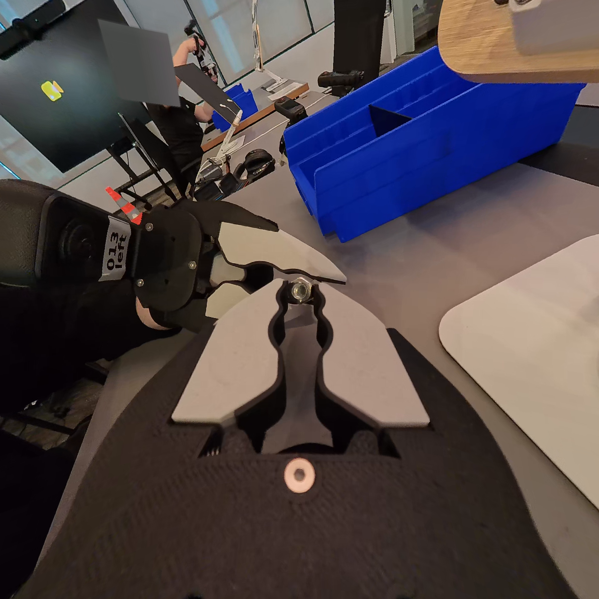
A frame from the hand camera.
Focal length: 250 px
Does the grey table located at (405, 275) lie beyond 400 mm of the camera?
No.
I'd like the distance from the camera to the blue bin located at (437, 155). [mm]
261
Kindly provide the distance between the grey table located at (405, 275) and the spot at (454, 371). [mm]
104
